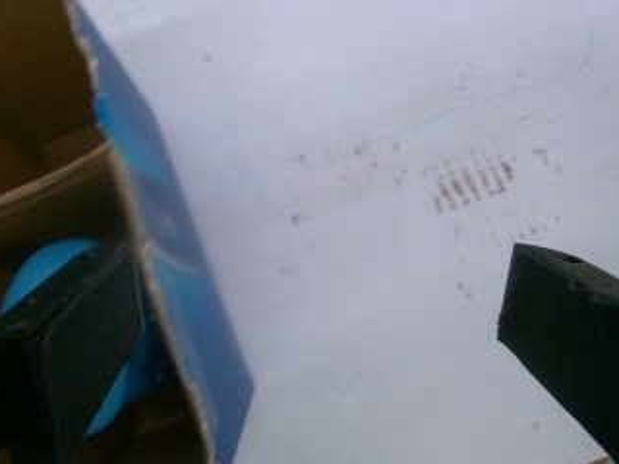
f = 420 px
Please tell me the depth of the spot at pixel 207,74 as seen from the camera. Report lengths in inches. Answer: Roughly 13.7 inches
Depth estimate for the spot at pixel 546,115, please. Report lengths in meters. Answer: Roughly 0.370 meters
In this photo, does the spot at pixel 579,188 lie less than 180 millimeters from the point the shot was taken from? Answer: No
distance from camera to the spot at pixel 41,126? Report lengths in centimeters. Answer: Roughly 30.3 centimeters
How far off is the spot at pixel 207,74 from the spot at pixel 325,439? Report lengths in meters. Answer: Roughly 0.313 meters
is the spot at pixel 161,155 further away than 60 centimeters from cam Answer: No
